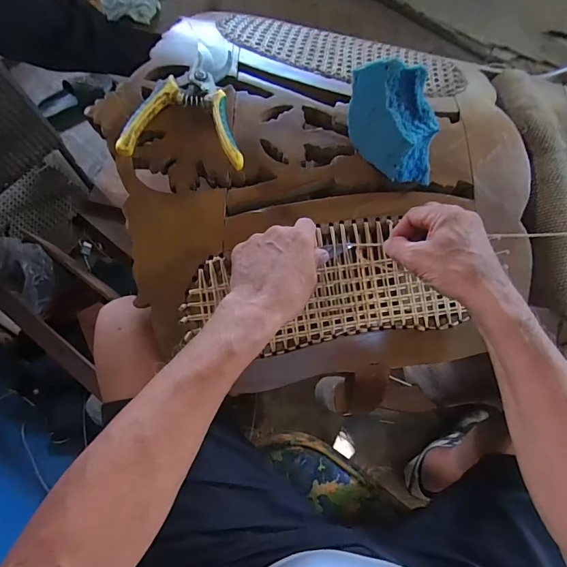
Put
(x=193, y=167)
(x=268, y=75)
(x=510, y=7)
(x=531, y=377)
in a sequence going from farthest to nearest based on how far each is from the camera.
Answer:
(x=510, y=7) > (x=268, y=75) > (x=193, y=167) > (x=531, y=377)

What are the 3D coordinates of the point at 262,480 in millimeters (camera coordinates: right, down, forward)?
(-26, 247, 484)

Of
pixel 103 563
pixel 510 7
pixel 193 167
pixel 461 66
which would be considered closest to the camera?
pixel 103 563

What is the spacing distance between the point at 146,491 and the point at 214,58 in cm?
47.1

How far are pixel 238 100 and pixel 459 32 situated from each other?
45.76 inches

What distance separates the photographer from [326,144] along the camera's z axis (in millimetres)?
473

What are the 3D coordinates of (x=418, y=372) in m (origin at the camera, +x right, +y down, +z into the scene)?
(0.284, 0.188, 0.814)

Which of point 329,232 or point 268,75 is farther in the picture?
point 268,75

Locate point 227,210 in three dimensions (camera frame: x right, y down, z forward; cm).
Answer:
(-6.5, -8.5, 45.0)

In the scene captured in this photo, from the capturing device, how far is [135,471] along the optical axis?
26.8cm

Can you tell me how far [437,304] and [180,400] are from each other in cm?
31.9

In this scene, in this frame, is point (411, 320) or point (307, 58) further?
point (307, 58)

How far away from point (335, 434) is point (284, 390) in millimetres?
157

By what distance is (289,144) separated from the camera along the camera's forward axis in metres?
0.467

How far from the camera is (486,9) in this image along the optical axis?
1.246 m

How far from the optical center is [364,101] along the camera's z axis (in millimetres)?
445

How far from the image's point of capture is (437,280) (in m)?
0.354

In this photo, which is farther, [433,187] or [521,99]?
[521,99]

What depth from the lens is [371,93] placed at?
17.13 inches

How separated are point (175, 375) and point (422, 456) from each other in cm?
69.8

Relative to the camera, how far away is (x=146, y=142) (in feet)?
1.462

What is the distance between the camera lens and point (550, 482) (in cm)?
30.2

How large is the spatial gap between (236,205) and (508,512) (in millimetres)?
456
